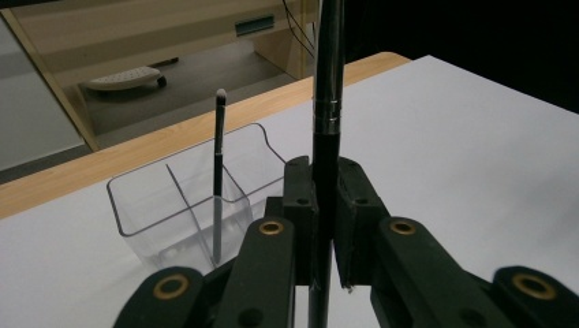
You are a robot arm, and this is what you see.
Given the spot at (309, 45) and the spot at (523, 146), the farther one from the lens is the spot at (309, 45).
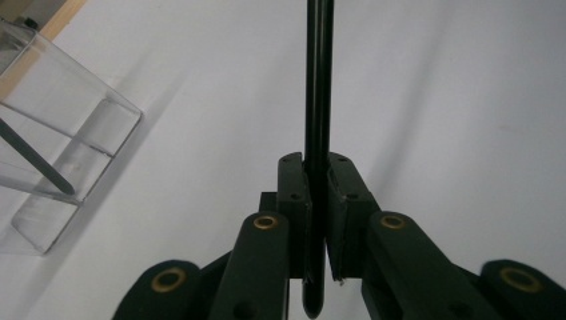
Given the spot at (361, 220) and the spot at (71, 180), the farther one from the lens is the spot at (71, 180).
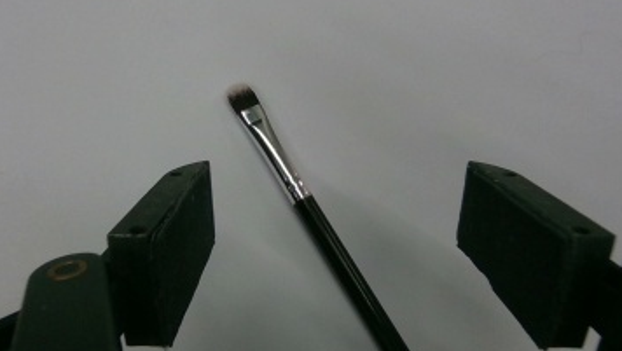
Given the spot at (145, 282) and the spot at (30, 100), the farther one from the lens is the spot at (30, 100).
